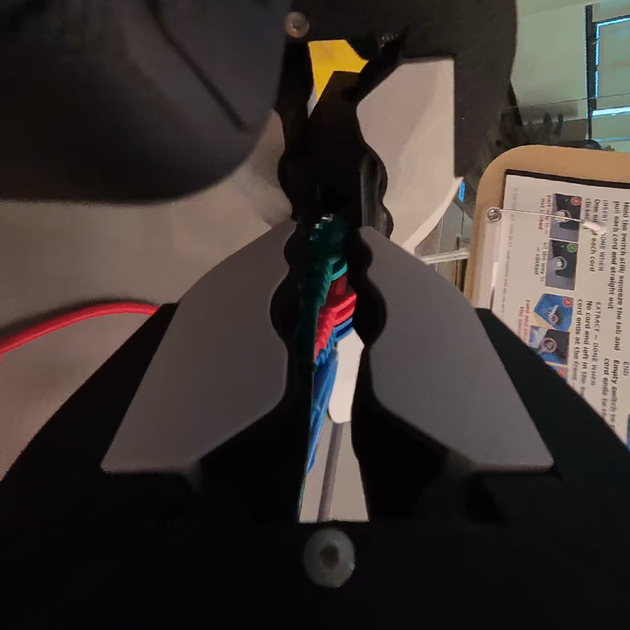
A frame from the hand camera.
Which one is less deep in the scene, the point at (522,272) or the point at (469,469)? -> point at (469,469)
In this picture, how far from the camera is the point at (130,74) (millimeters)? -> 32
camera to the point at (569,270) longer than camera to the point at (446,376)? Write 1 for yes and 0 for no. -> 1
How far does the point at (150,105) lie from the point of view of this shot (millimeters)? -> 35
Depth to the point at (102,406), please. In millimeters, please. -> 77
